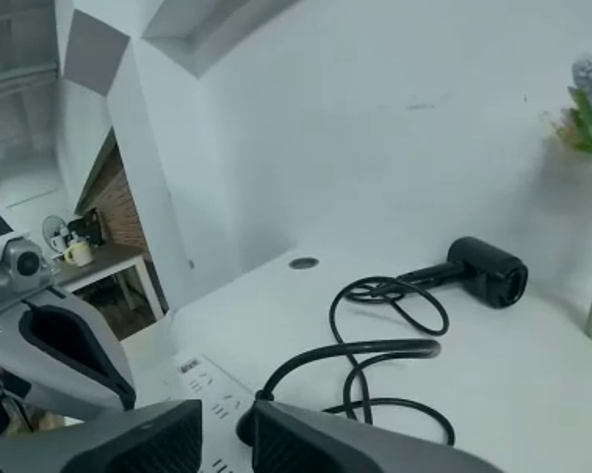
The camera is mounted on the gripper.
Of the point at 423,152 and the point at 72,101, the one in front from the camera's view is the point at 423,152.
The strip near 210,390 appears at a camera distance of 179 mm.
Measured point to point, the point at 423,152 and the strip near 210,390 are 478 mm apart.
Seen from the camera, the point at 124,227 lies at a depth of 1844 mm.
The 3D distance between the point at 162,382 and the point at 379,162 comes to 499 mm.
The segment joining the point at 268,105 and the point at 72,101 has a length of 2131 mm.
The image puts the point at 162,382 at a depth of 186 mm.
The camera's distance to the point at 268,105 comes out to 569 mm.
